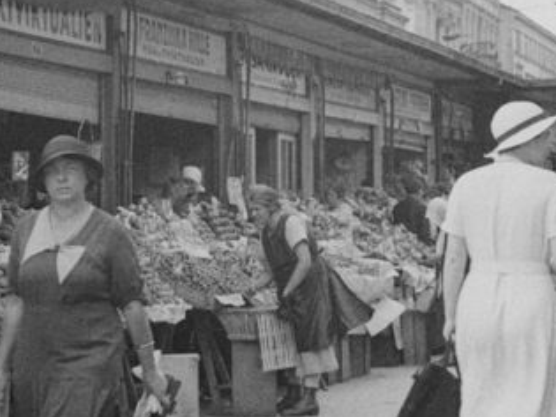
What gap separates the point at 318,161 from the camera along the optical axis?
2126cm

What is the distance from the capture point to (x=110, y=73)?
15.1 metres

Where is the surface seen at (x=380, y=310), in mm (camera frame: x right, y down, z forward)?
(948, 941, 15055)

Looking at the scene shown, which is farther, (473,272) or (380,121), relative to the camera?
(380,121)

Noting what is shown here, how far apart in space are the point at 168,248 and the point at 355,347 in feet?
11.9

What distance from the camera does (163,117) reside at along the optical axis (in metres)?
16.9

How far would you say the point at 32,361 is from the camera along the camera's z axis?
21.6 feet

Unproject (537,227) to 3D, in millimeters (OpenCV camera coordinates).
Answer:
(1099, 78, 6907)

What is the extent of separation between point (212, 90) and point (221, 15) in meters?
0.84

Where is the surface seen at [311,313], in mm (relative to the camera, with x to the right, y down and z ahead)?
(265, 835, 12885)

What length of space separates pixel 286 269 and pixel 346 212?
21.5 ft

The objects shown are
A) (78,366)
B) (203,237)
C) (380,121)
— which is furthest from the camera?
(380,121)

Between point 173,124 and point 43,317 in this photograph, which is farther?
point 173,124

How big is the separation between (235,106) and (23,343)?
11.7 meters

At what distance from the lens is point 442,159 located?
27370mm

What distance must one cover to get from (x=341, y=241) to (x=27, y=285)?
10.7 m

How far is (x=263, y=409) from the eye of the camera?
12718 millimetres

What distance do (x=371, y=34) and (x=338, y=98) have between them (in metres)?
2.12

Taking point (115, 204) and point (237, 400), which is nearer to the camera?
point (237, 400)

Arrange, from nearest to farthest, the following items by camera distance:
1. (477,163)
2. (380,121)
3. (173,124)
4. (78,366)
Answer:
(78,366) < (173,124) < (380,121) < (477,163)

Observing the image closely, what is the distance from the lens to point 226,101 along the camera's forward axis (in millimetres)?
18096

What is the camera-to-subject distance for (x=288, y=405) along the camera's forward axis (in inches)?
504

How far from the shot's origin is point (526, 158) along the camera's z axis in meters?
7.17
